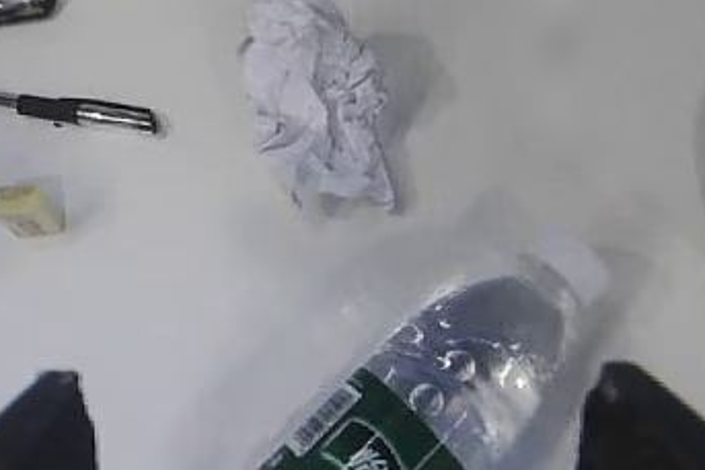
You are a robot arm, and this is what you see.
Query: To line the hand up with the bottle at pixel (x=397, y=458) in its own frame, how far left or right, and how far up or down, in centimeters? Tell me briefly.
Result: You'd move 2.7 cm to the right and 15.8 cm down.
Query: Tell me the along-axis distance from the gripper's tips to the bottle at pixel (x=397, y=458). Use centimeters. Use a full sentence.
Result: Depth-wise, along the approach, the bottle at pixel (x=397, y=458) lies in front of the fingers by 17.9 cm.
